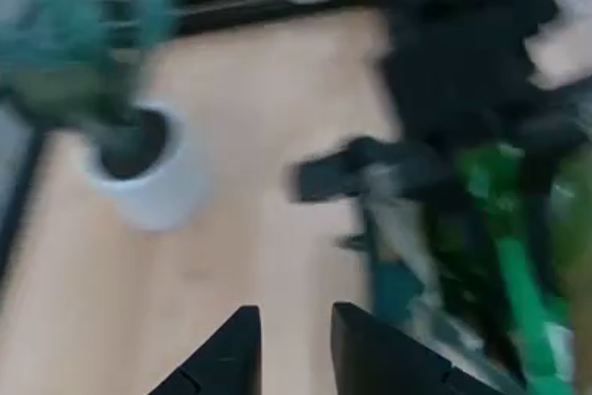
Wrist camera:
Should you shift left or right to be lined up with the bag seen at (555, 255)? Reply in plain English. Relative to my fingers, the bag seen at (555, 255) is on my right.
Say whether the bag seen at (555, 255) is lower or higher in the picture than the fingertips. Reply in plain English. The bag seen at (555, 255) is higher in the picture.
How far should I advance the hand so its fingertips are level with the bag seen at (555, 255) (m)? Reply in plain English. The fingertips would draw even with the bag seen at (555, 255) after a forward move of 0.106 m.
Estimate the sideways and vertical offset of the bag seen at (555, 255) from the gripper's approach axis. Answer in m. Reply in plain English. In gripper coordinates, pointing the fingers straight at the bag seen at (555, 255) calls for a shift of 0.126 m right and 0.028 m down.
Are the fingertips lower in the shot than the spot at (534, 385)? No.
